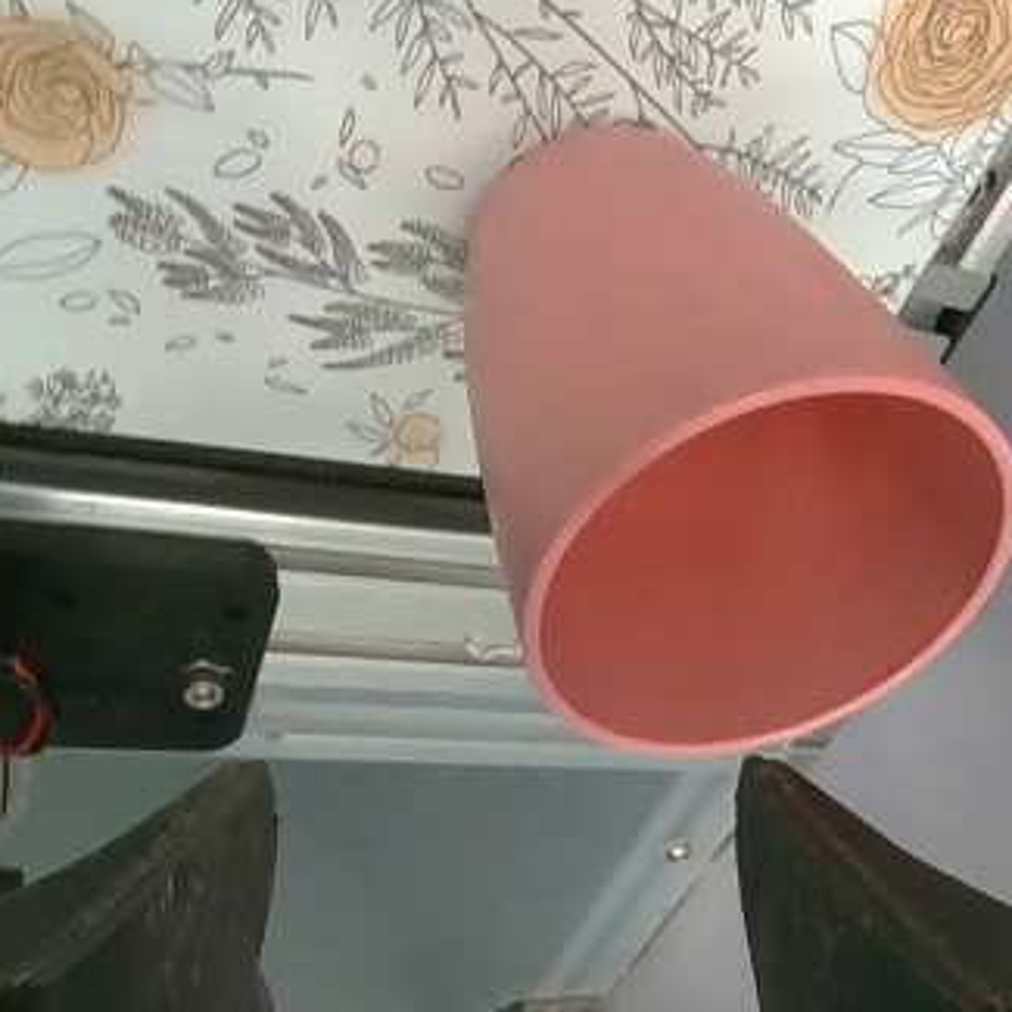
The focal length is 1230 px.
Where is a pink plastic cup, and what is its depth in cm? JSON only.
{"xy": [751, 502], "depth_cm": 23.0}
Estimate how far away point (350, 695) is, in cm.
34.4
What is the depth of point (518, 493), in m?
0.177
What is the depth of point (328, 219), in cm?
23.9
